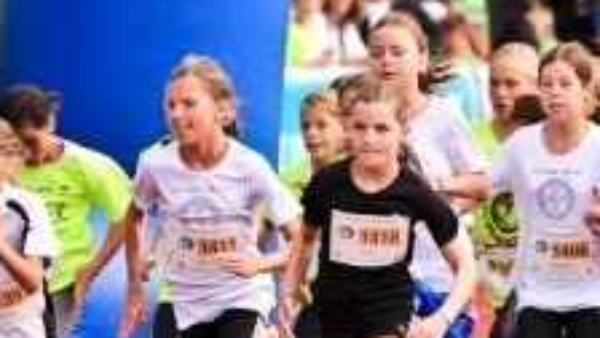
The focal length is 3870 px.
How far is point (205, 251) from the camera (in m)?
14.422
